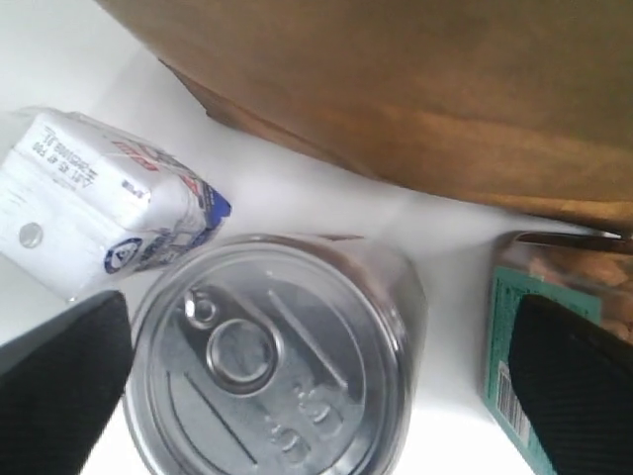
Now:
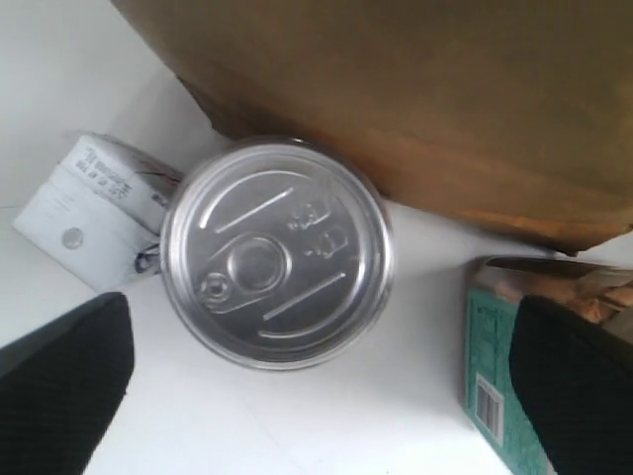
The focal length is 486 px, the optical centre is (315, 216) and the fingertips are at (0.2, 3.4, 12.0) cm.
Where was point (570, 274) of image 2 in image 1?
[619, 252]
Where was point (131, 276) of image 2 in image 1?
[100, 278]
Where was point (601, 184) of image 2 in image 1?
out of view
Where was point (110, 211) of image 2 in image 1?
[72, 202]
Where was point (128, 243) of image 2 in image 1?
[94, 240]
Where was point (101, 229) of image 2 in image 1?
[63, 223]
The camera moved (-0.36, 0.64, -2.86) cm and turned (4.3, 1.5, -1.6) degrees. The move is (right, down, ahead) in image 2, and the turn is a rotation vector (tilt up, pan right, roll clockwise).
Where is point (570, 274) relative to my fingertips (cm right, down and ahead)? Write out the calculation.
Same point in image 1: (619, 252)
Lens distortion: small
With the camera's turn undone = (619, 252) rotated by (-4.3, -1.5, 1.6) degrees = (603, 296)
Parallax in x = 603 - 570 = 33 px
Pixels from centre = 603 - 315 = 288 px
Depth = (focal length * move right - pixels from centre * move ahead) / parallax = (486 * (-0.36) - 288 * (-2.86)) / 33 = (-174.96 - (-823.68)) / 33 = 648.72 / 33 = 19.7 cm
Right of the camera = (x - centre x) * depth / focal length = (570 - 315) * 19.7 / 486 = 10.3 cm
Down from the camera = (y - centre y) * depth / focal length = (274 - 216) * 19.7 / 486 = 2.4 cm
Offset = (right, down, depth) - fingertips = (10.3, 2.4, 19.7) - (0.2, 3.4, 12.0) = (10.1, -1.0, 7.7) cm
Between the fingers? no
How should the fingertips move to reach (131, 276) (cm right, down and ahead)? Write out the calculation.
Same point in image 1: (100, 278)
Lens distortion: small
With the camera's turn undone = (100, 278) rotated by (-4.3, -1.5, 1.6) degrees = (80, 310)
Parallax in x = 80 - 131 = -51 px
Pixels from centre = 80 - 315 = -235 px
Depth = (focal length * move right - pixels from centre * move ahead) / parallax = (486 * (-0.36) - (-235) * (-2.86)) / (-51) = (-174.96 - 672.1) / (-51) = -847.06 / (-51) = 16.6 cm
Right of the camera = (x - centre x) * depth / focal length = (131 - 315) * 16.6 / 486 = -6.3 cm
Down from the camera = (y - centre y) * depth / focal length = (276 - 216) * 16.6 / 486 = 2.0 cm
Offset = (right, down, depth) - fingertips = (-6.3, 2.0, 16.6) - (0.2, 3.4, 12.0) = (-6.5, -1.4, 4.6) cm
Between the fingers? no
